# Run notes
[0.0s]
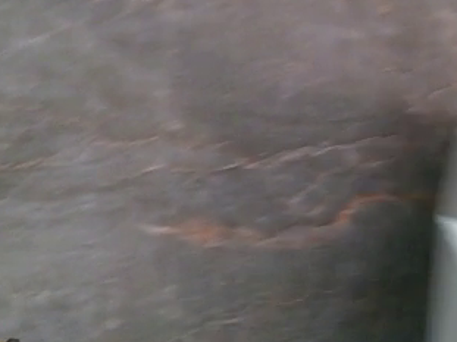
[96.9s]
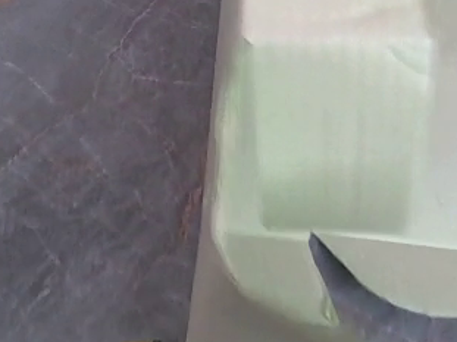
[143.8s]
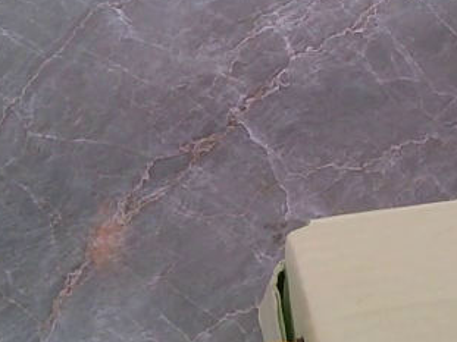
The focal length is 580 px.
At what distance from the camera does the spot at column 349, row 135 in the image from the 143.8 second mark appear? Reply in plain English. The distance from the camera to the spot at column 349, row 135 in the image from the 143.8 second mark is 8.3 in.
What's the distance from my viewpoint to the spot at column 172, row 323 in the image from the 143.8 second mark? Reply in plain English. The camera sees the spot at column 172, row 323 in the image from the 143.8 second mark at a depth of 7.6 in.
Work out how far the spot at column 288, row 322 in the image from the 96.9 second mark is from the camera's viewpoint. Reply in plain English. Relative to the camera, the spot at column 288, row 322 in the image from the 96.9 second mark sits at a depth of 7.6 in.
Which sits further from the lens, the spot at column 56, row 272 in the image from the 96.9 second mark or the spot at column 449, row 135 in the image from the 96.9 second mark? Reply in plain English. Out of the spot at column 449, row 135 in the image from the 96.9 second mark and the spot at column 56, row 272 in the image from the 96.9 second mark, the one further from the camera is the spot at column 449, row 135 in the image from the 96.9 second mark.
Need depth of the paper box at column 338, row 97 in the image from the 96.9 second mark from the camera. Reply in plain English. The camera is separated from the paper box at column 338, row 97 in the image from the 96.9 second mark by 4.2 in.
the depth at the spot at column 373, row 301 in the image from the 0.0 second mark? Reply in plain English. Seen from the camera, the spot at column 373, row 301 in the image from the 0.0 second mark lies at a depth of 11.4 in.
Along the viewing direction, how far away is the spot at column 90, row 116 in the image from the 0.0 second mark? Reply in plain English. The z-distance from the camera to the spot at column 90, row 116 in the image from the 0.0 second mark is 7.8 in.
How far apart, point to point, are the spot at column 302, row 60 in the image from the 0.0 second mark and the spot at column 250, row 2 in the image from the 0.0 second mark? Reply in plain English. The Euclidean distance from the spot at column 302, row 60 in the image from the 0.0 second mark to the spot at column 250, row 2 in the image from the 0.0 second mark measures 1.3 in.
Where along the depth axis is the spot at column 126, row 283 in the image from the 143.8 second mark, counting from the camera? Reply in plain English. The spot at column 126, row 283 in the image from the 143.8 second mark sits 7.7 in from the camera.
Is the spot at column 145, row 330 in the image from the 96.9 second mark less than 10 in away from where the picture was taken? yes
